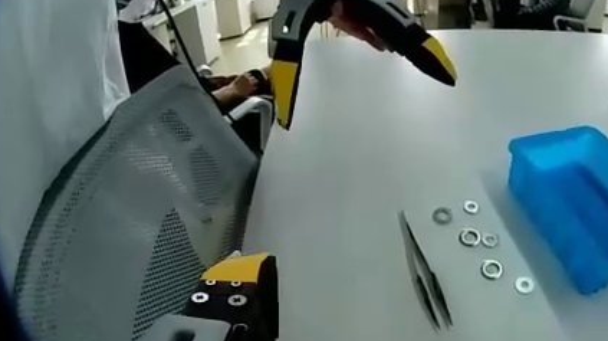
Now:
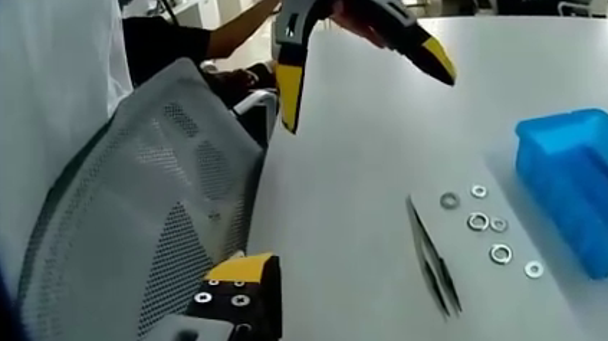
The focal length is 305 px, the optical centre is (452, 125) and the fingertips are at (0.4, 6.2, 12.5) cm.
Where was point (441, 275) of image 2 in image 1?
[432, 289]
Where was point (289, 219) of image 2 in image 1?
[283, 229]
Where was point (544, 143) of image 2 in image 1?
[536, 160]
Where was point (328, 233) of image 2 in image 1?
[322, 244]
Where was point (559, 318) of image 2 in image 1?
[549, 333]
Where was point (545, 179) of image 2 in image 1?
[537, 196]
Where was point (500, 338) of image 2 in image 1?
out of view
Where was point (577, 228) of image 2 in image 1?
[568, 244]
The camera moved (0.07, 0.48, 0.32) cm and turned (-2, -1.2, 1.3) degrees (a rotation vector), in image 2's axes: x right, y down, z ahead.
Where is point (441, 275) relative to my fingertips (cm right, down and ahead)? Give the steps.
Same point in image 1: (432, 289)
Lens distortion: too large to triangulate
Depth ~ 21.6 cm
Right of the camera ~ -0.9 cm
Down from the camera ~ 11.7 cm
From the fingertips = (right, down, depth) - fingertips = (-0.9, 11.7, 21.6) - (0.4, 6.2, 12.5) = (-1.3, 5.5, 9.1) cm
Would closing now pinch that exact spot? no
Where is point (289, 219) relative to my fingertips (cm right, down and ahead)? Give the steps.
Same point in image 1: (283, 229)
Lens distortion: too large to triangulate
Depth ~ 24.7 cm
Right of the camera ~ -15.3 cm
Down from the camera ~ 8.8 cm
From the fingertips = (right, down, depth) - fingertips = (-15.3, 8.8, 24.7) - (0.4, 6.2, 12.5) = (-15.7, 2.6, 12.2) cm
Would closing now pinch that exact spot? no
